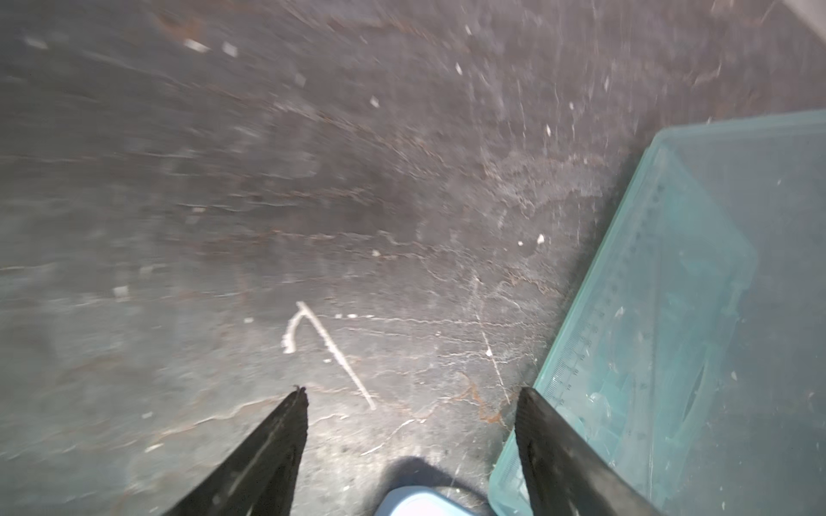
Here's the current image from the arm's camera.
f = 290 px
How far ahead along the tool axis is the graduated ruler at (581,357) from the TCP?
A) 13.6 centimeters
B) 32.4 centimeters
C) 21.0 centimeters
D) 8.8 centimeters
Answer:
D)
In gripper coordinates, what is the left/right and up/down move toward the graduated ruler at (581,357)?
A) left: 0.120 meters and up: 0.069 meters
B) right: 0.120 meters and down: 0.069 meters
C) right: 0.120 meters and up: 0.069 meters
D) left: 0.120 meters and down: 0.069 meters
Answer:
B)
